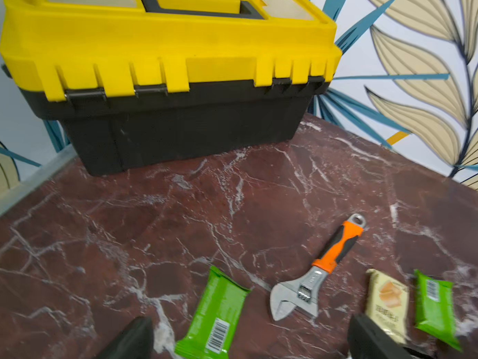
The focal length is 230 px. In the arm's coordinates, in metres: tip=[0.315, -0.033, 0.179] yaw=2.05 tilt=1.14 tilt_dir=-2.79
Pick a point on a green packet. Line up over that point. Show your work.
Green packet: pixel (214, 324)
Where the gripper would land: (205, 357)
Offset right in the picture ~ 0.006 m
Offset up in the picture ~ 0.026 m
Picture right, in the arm's axes = (cos(yaw), sin(yaw)) = (cos(2.05), sin(2.05)) = (-0.461, 0.887)
Picture up, in the arm's axes = (-sin(yaw), cos(yaw)) = (-0.887, -0.461)
Move = offset right * picture right + offset up * picture up = 0.006 * (-0.461, 0.887) + 0.026 * (-0.887, -0.461) = (-0.026, -0.007) m
New position = tip + move = (0.315, -0.033) + (-0.026, -0.007) = (0.289, -0.040) m
Length of the move = sqrt((-0.026)**2 + (-0.007)**2) = 0.027 m
Lined up to begin with (within 0.02 m)? 0.027 >= 0.02, so no
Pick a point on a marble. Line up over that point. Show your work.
Marble: pixel (171, 220)
Where the gripper would land: (205, 357)
Offset right in the picture ~ -0.058 m
Offset up in the picture ~ 0.138 m
Picture right, in the arm's axes = (cos(yaw), sin(yaw)) = (cos(2.05), sin(2.05)) = (-0.461, 0.887)
Picture up, in the arm's axes = (-sin(yaw), cos(yaw)) = (-0.887, -0.461)
Move = offset right * picture right + offset up * picture up = -0.058 * (-0.461, 0.887) + 0.138 * (-0.887, -0.461) = (-0.096, -0.115) m
New position = tip + move = (0.315, -0.033) + (-0.096, -0.115) = (0.219, -0.148) m
Length of the move = sqrt((-0.096)**2 + (-0.115)**2) = 0.150 m
Lined up to begin with (within 0.02 m)? 0.150 >= 0.02, so no
